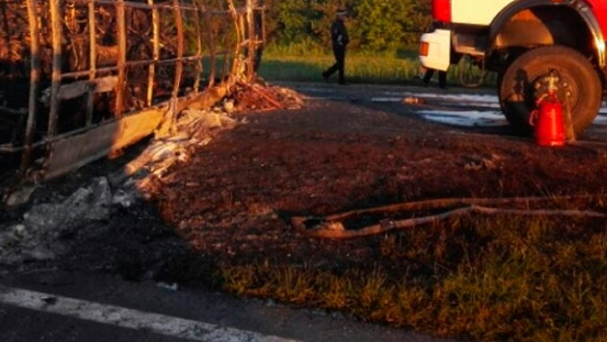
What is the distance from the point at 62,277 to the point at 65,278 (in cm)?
4

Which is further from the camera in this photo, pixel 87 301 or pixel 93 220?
pixel 93 220

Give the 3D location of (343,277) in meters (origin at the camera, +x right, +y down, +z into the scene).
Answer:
(0.25, 0.69, 5.59)

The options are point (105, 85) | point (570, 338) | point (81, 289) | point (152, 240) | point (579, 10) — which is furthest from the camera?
point (579, 10)

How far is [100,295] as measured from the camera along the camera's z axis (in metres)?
5.39

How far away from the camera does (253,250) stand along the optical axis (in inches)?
248

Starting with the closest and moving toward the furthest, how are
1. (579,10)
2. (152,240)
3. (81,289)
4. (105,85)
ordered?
1. (81,289)
2. (152,240)
3. (105,85)
4. (579,10)

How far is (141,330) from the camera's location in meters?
4.80

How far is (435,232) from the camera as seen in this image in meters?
6.50

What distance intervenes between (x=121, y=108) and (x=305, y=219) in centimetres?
313

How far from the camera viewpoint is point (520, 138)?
1089 cm

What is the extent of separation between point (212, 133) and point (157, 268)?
5112mm

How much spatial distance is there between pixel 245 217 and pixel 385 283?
1893 mm

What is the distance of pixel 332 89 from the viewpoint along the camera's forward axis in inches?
772

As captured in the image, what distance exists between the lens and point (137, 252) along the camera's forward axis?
632 centimetres

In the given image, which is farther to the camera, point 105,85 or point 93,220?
point 105,85

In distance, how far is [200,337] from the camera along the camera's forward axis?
4710mm

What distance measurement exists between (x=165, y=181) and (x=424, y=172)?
2.53 metres

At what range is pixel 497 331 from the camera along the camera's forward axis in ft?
15.7

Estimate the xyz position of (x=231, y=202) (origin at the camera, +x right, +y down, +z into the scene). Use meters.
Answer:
(-0.63, 0.28, 7.43)

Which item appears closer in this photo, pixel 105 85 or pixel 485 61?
pixel 105 85

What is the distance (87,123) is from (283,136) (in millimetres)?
3131

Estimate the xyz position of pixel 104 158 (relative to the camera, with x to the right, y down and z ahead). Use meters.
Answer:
(-2.09, -0.13, 8.89)
